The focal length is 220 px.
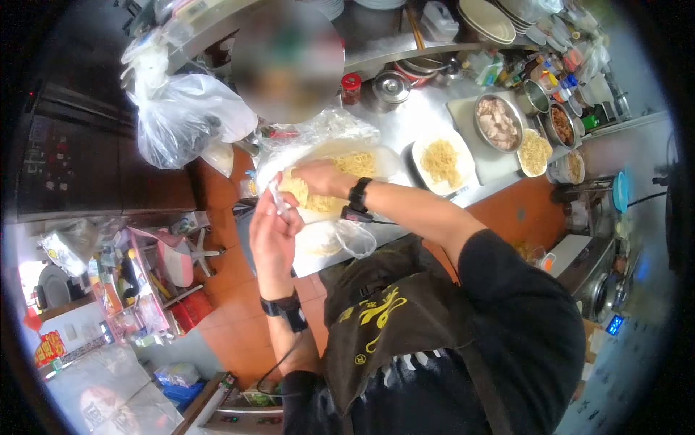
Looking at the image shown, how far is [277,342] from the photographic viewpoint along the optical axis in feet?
1.178

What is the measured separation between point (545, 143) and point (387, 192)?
81.6cm

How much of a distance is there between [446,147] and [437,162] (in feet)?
0.207

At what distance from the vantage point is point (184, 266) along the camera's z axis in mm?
1199

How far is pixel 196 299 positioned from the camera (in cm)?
143.9

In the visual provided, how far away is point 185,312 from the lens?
4.132 ft

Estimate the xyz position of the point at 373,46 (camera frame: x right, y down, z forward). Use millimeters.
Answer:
(71, -444, 440)

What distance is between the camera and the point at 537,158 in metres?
0.624

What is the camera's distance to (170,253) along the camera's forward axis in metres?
1.197

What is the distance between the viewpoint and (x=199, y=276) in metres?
1.544

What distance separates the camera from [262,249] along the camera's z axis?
0.950ft

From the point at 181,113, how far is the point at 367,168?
20.70 inches

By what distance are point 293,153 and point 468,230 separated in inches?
21.36

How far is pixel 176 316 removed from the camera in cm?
118.0

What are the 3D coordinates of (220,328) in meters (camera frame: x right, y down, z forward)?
(-1.045, 0.902, 1.472)

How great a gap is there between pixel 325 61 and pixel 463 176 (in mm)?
580

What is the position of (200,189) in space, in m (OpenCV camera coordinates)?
(-1.176, -0.244, 1.504)
